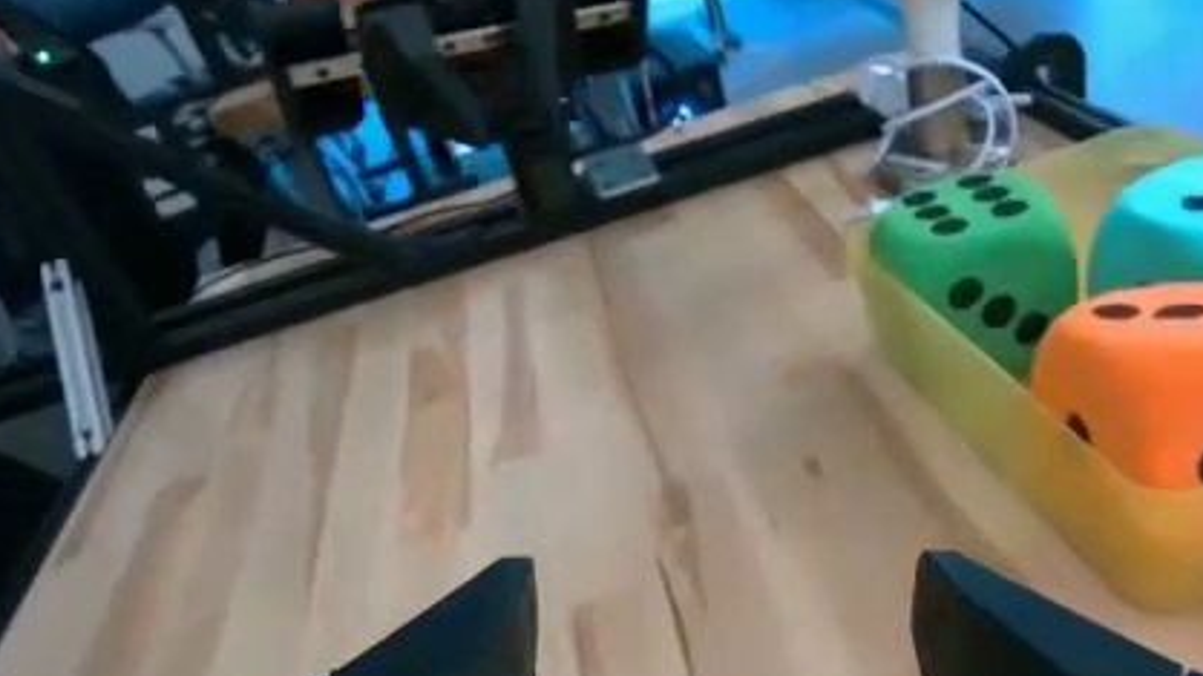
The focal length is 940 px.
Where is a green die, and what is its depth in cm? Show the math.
Pixel: (971, 237)
Endpoints: (940, 312), (1042, 188)
Apparent size = √((1042 − 940)² + (312 − 188)²) = 161 px
Physical size ≈ 7.5 cm
Distance from the camera = focal length × physical size / apparent size = 940 × 7.5 / 161 = 43.8 cm
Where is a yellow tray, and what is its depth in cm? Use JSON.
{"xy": [1184, 545], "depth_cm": 30.8}
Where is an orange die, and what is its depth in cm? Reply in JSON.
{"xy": [1195, 372], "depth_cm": 29.9}
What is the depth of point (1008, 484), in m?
0.41
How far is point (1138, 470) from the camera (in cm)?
31.2
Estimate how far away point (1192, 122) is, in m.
2.57
